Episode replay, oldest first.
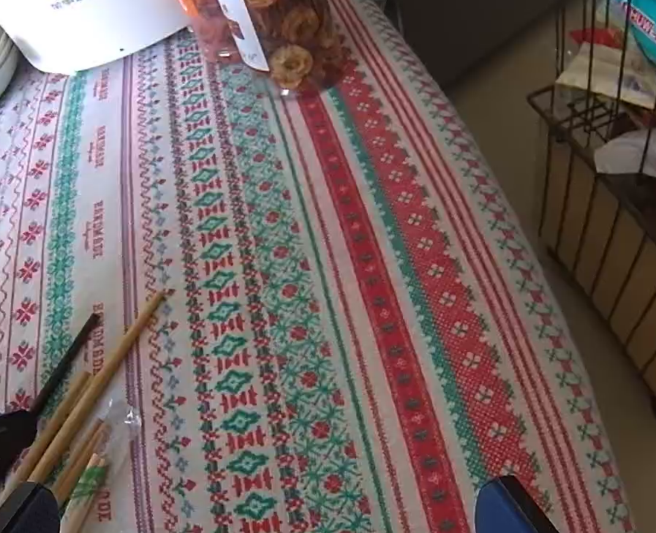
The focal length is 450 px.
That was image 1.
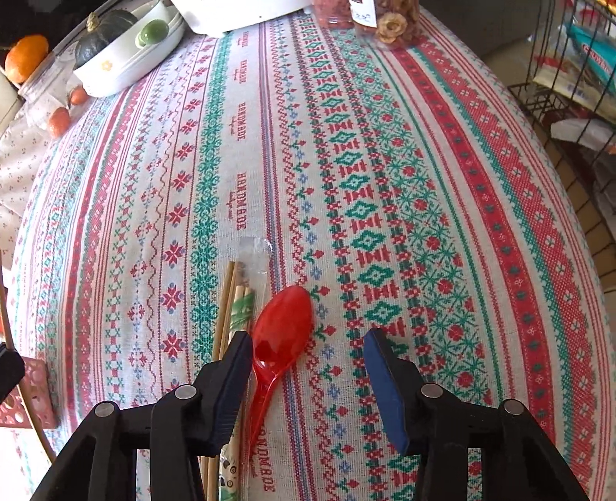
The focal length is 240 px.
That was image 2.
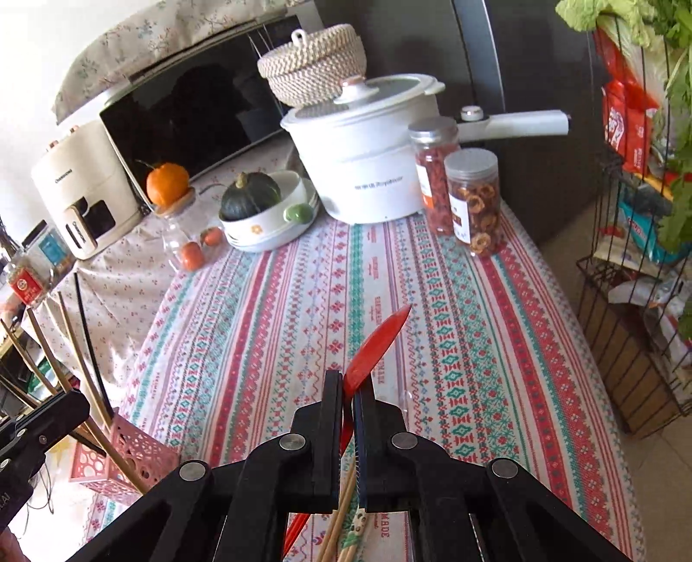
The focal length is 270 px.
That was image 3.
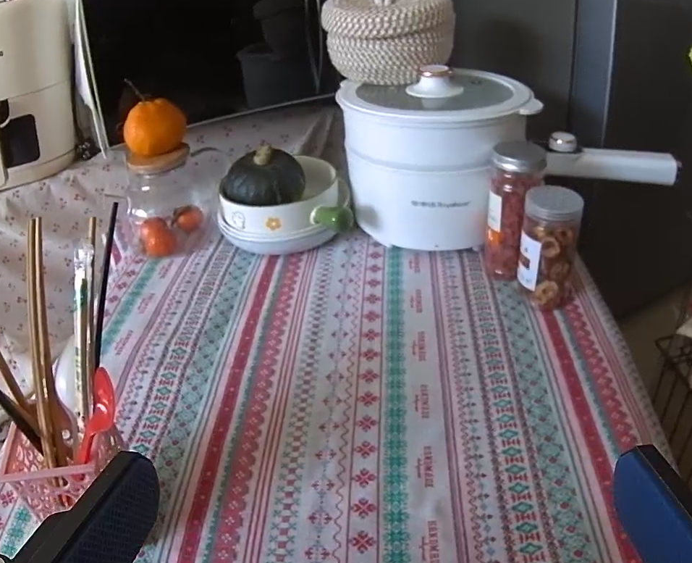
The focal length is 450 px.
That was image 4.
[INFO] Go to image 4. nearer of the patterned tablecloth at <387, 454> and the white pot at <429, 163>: The patterned tablecloth
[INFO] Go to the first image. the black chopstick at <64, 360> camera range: 9.6 inches
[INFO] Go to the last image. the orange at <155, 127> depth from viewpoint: 24.5 inches
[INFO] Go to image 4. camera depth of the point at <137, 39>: 26.0 inches
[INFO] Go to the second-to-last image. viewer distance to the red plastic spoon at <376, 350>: 4.9 inches
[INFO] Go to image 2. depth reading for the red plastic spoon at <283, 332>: 5.0 inches
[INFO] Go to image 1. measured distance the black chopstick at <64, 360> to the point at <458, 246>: 7.7 inches
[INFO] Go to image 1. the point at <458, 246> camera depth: 9.3 inches
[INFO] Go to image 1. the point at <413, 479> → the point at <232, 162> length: 7.7 inches
